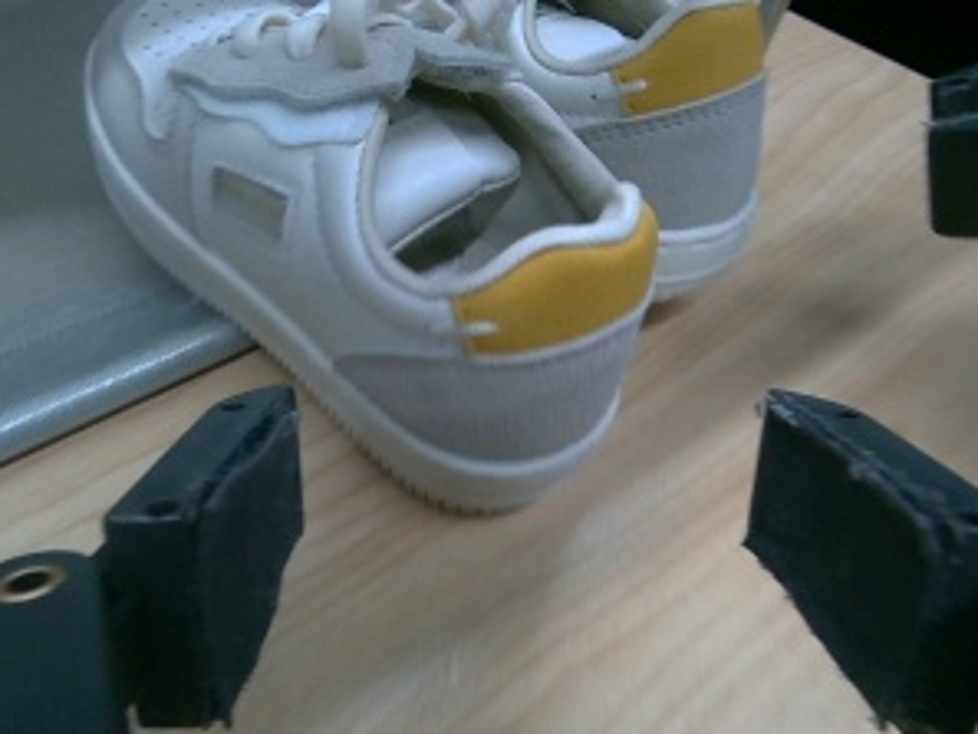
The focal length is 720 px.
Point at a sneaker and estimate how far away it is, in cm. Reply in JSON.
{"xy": [353, 182], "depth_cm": 12.5}
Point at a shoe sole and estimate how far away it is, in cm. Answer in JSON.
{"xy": [465, 485], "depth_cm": 14.6}
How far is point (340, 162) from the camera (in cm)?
12.8
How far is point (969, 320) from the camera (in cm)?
22.9
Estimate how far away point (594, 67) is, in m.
0.15
